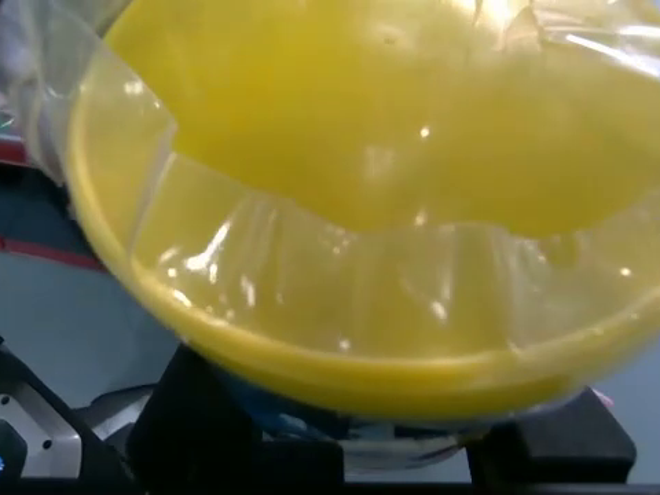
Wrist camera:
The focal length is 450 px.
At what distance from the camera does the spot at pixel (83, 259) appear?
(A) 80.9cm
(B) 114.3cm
(B) 114.3cm

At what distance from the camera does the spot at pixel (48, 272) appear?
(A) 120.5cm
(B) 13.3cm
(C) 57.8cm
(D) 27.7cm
(A) 120.5cm

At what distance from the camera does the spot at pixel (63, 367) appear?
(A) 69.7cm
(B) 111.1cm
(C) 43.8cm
(B) 111.1cm

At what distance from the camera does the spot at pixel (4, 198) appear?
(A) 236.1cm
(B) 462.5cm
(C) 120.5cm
(C) 120.5cm

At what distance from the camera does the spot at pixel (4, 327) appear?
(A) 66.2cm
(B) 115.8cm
(B) 115.8cm

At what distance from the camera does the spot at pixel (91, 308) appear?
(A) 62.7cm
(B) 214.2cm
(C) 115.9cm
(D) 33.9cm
(C) 115.9cm

